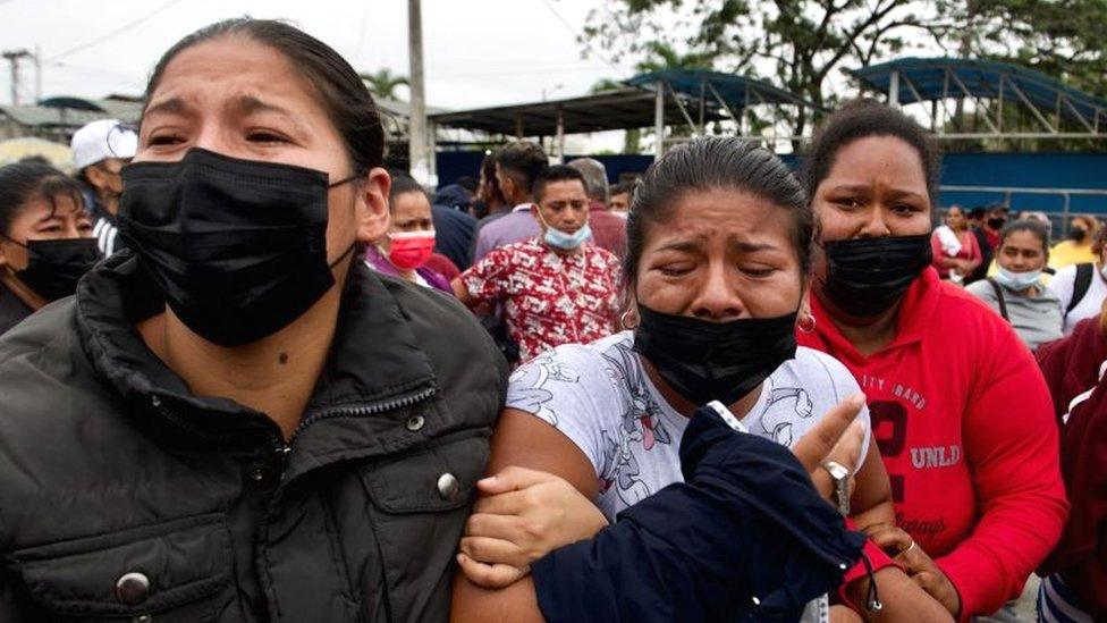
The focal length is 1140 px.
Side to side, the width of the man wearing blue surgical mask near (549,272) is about 1.3 ft.
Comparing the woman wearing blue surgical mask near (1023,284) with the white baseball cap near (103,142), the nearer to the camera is the white baseball cap.
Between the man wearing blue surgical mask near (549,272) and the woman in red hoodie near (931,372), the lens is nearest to the woman in red hoodie.
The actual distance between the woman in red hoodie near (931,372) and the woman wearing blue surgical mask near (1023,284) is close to 6.8 ft.
